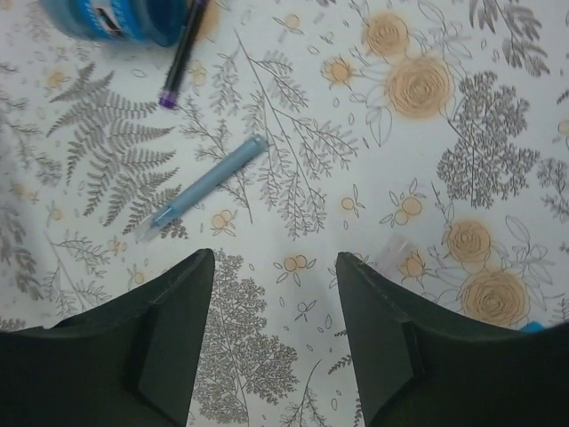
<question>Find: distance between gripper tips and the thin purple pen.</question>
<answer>~16.7 cm</answer>
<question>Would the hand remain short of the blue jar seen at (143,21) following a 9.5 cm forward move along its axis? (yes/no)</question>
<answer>yes</answer>
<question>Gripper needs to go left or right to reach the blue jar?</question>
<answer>left</answer>
